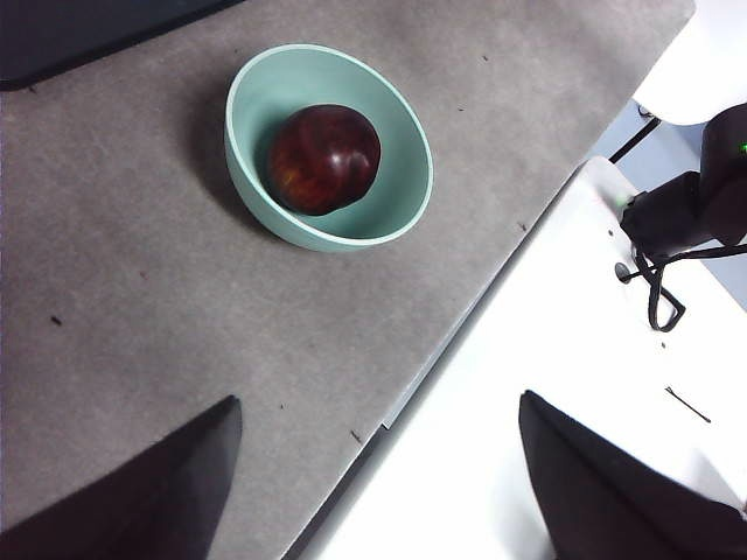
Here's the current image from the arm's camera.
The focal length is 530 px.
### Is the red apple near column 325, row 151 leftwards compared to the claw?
Yes.

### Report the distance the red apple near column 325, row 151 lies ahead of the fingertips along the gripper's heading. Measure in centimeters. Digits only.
18.0

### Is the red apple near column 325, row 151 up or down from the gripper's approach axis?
up

